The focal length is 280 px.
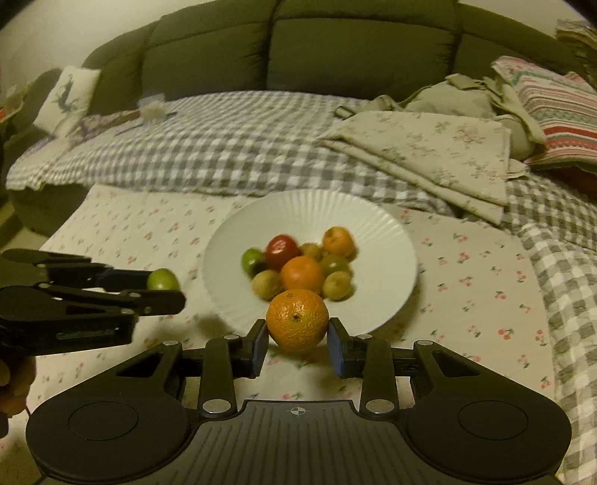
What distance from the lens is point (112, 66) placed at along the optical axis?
817 millimetres

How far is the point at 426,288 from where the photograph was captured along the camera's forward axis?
27.6 centimetres

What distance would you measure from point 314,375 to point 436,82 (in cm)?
78.7

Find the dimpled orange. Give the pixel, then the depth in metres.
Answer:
(297, 320), 0.133 metres

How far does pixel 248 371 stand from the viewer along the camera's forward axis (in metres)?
0.093

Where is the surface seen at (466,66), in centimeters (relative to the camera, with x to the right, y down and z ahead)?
(48.3, -55.6, 55.4)

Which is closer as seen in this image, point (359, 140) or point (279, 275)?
point (279, 275)

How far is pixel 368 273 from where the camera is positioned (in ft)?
0.913

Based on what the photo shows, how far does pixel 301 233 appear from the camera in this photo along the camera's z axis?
13.05 inches

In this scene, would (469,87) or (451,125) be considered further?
(469,87)

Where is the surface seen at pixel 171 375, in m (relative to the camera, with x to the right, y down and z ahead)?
(-0.037, 0.034, 0.070)

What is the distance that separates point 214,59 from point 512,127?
913 mm

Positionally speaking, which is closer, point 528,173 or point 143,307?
point 143,307

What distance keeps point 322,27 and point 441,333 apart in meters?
0.882

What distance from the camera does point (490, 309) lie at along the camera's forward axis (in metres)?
0.235

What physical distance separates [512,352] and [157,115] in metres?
0.828

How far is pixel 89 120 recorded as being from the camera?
0.767m

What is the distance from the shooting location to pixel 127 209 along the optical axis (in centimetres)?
42.9
